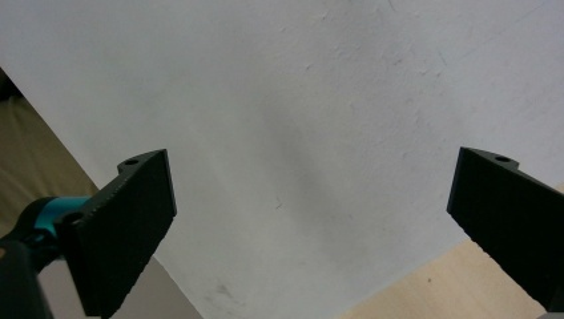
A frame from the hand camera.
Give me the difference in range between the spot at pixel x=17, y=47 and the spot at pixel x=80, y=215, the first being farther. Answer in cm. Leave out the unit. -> 12
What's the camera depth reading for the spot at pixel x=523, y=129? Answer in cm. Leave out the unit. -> 20
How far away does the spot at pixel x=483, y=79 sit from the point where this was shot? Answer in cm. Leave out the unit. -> 20
